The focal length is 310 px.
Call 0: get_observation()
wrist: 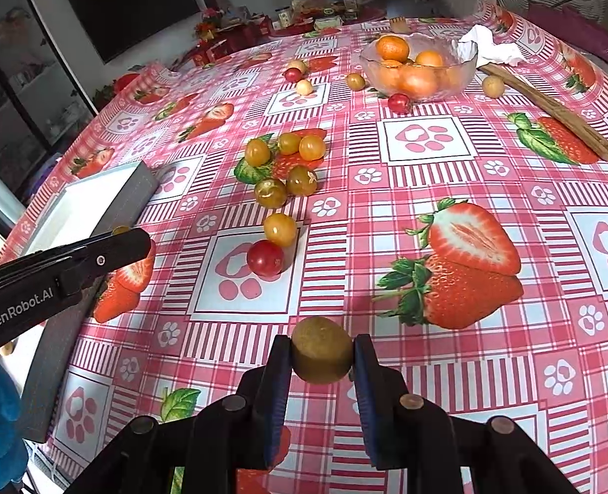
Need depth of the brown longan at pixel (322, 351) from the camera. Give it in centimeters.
10.5
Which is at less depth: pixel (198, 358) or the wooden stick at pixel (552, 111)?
pixel (198, 358)
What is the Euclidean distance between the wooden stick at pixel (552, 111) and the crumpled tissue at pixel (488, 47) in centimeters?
13.8
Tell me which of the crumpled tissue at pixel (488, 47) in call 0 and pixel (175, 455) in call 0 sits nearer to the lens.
pixel (175, 455) in call 0
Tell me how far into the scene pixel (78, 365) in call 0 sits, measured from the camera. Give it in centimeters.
18.4
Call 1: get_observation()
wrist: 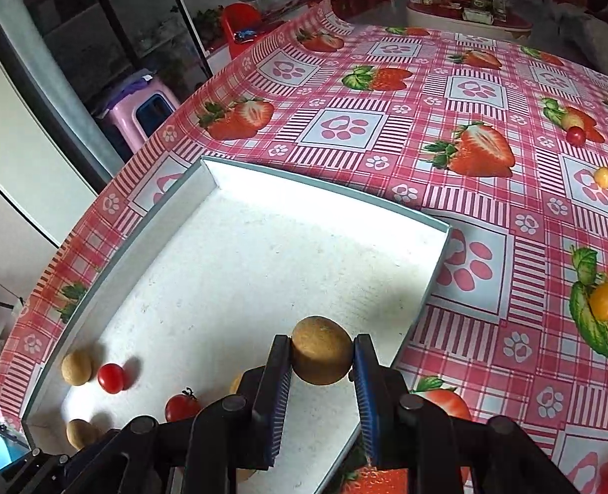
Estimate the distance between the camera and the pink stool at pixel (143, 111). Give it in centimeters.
111.2
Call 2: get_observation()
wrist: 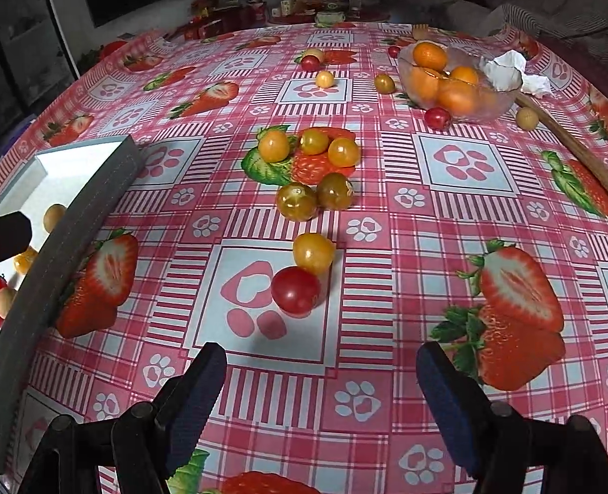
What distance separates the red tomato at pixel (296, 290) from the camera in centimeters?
13.2
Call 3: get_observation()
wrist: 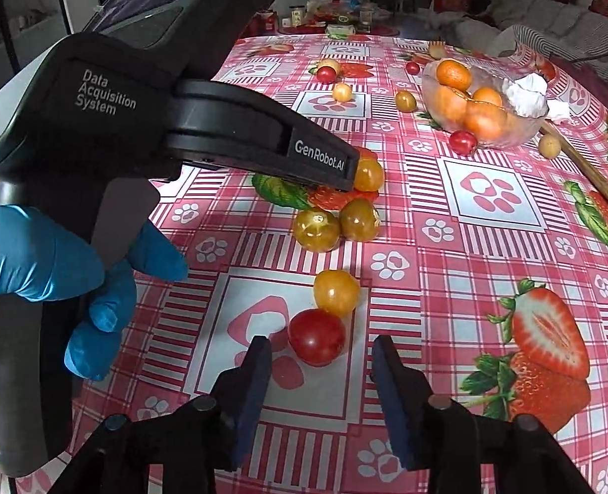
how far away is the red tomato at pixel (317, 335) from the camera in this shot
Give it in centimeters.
11.1
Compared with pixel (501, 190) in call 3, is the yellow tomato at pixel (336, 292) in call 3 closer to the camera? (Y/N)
Y
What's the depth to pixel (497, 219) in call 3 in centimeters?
16.9
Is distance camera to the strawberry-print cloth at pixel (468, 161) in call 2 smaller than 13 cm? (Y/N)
N
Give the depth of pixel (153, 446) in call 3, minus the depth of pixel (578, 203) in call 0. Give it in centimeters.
-8.9
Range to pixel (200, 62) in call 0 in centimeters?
256.6
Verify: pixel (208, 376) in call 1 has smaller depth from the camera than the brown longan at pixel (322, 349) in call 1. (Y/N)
N
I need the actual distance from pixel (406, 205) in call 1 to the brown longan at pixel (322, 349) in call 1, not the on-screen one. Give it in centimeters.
14.3
